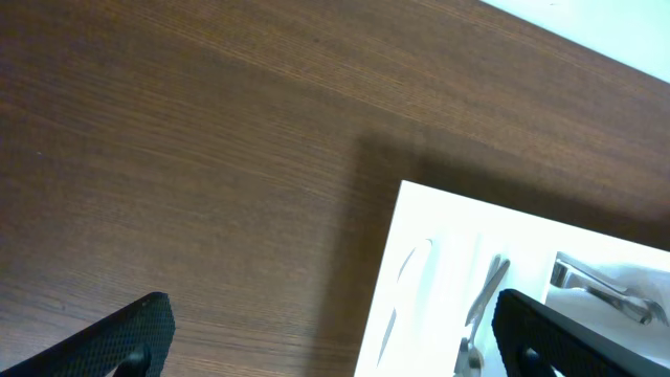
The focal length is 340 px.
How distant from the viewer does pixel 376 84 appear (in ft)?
1.140

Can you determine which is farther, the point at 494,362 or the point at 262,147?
the point at 494,362

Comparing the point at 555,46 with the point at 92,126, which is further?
the point at 555,46

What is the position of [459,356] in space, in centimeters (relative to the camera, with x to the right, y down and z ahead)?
(13.3, 18.2, 36.7)

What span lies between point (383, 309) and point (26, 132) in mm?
357

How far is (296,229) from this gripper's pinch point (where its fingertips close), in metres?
0.241

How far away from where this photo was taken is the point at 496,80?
1.234 feet

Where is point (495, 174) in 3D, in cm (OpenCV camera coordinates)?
(17.7, -1.7, 37.8)

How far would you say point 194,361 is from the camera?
316 mm

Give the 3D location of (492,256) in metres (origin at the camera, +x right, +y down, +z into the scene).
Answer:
(0.170, 0.073, 0.371)

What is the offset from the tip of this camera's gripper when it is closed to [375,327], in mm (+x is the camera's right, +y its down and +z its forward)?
(39, 103, 242)

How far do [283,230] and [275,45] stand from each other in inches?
7.04

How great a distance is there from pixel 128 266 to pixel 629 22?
1.824 ft

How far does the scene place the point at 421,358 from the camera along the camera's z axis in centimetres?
35.8

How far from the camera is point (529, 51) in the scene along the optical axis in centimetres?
38.4

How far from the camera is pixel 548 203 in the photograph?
0.393 m

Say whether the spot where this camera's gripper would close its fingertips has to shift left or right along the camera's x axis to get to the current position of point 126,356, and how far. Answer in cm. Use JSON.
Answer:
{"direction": "left", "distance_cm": 4.6}

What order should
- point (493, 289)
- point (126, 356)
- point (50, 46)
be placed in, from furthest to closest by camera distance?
point (493, 289) > point (50, 46) > point (126, 356)

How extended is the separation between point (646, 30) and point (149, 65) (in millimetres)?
505

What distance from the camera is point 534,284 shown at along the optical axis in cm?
36.6

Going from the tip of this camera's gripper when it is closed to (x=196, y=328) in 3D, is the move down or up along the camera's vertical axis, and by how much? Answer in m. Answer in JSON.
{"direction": "down", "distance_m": 0.096}

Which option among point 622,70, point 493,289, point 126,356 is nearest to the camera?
point 126,356

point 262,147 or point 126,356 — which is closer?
point 126,356

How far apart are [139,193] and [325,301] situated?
20.1cm

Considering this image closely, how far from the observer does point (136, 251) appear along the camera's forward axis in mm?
304

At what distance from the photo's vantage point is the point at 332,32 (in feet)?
1.106

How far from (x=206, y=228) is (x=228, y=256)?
33 millimetres
